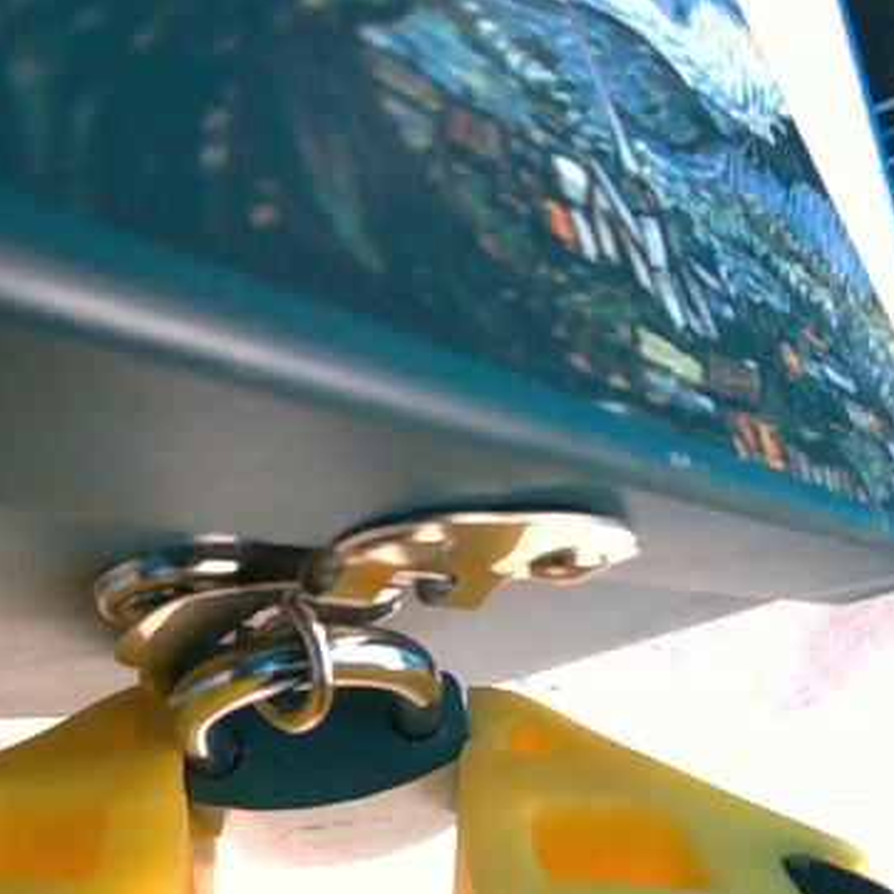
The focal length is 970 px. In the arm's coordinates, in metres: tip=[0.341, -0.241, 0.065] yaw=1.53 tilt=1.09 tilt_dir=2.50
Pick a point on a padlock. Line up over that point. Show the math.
Padlock: at (351, 766)
Going straight down, the gripper lands at: (28, 740)
Gap right in the picture ≈ -0.011 m, ignoring height (the point only appears right of the landing spot because of the viewpoint)
Gap up in the picture ≈ -0.001 m
Picture right, in the arm's axes = (cos(yaw), sin(yaw)) = (cos(1.53), sin(1.53)) = (0.041, 0.999)
Picture up, in the arm's axes = (-sin(yaw), cos(yaw)) = (-0.999, 0.041)
Move = gap right × picture right + gap up × picture up = -0.011 × (0.041, 0.999) + (-0.001) × (-0.999, 0.041) = (0.001, -0.011) m
Goal = tip + move = (0.341, -0.241) + (0.001, -0.011) = (0.342, -0.252) m
Distance to move = √(0.001² + (-0.011)²) = 0.011 m
Lined up before moving (within 0.02 m)? 0.011 < 0.02, so yes
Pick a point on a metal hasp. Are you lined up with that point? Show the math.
Metal hasp: at (487, 547)
Going straight down, the gripper lands at: (28, 740)
Gap right in the picture ≈ -0.005 m, ignoring height (the point only appears right of the landing spot because of the viewpoint)
Gap up in the picture ≈ 0.015 m
Picture right, in the arm's axes = (cos(yaw), sin(yaw)) = (cos(1.53), sin(1.53)) = (0.041, 0.999)
Picture up, in the arm's axes = (-sin(yaw), cos(yaw)) = (-0.999, 0.041)
Move = gap right × picture right + gap up × picture up = -0.005 × (0.041, 0.999) + 0.015 × (-0.999, 0.041) = (-0.015, -0.004) m
Goal = tip + move = (0.341, -0.241) + (-0.015, -0.004) = (0.326, -0.245) m
Distance to move = √((-0.015)² + (-0.004)²) = 0.016 m
Lined up (within 0.02 m)? 0.016 < 0.02, so yes
